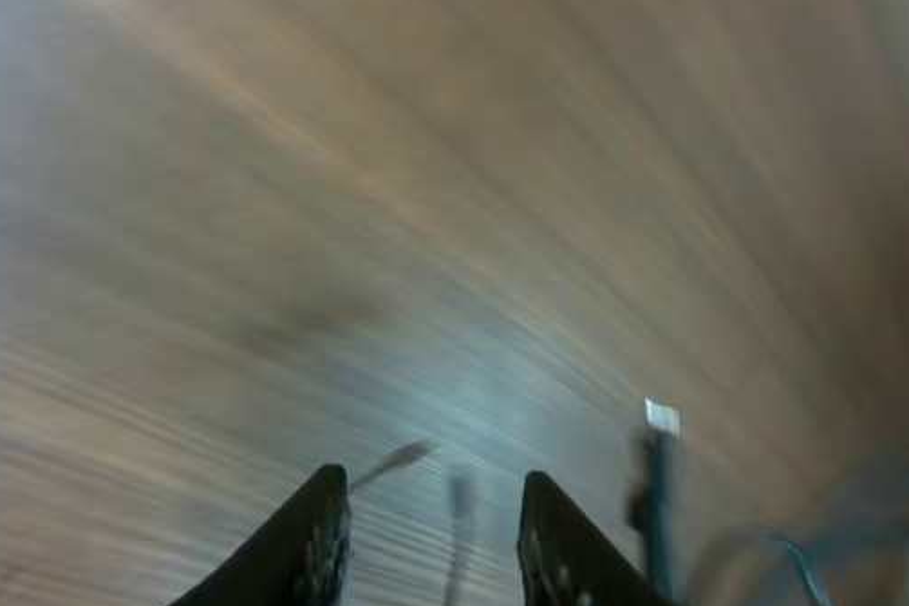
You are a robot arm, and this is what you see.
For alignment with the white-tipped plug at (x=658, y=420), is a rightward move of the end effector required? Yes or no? yes
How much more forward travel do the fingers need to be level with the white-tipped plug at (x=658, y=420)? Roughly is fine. 11 inches
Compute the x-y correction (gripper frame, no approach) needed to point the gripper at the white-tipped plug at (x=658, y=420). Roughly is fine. right 6 inches and down 8 inches
